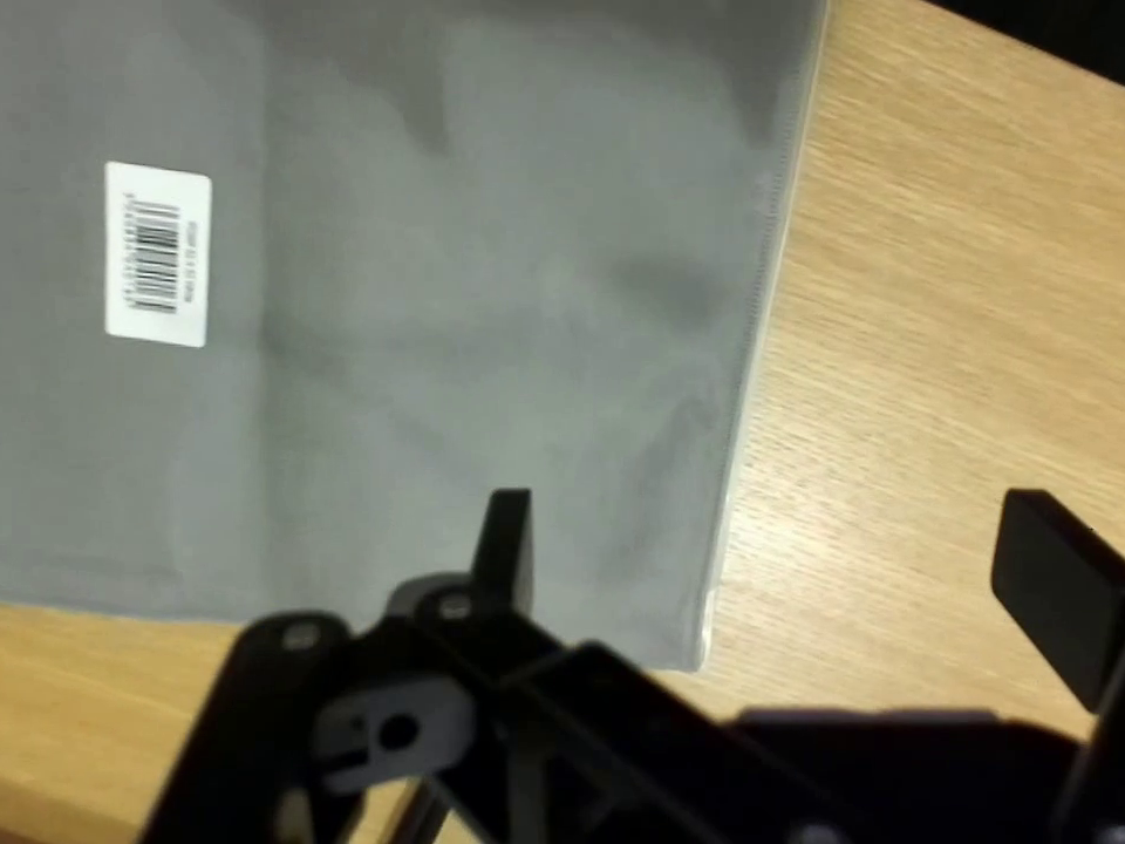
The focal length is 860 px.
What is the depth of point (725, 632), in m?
0.342
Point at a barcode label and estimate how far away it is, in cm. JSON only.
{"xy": [157, 201], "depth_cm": 27.5}
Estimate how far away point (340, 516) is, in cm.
30.8
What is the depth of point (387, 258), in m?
0.281
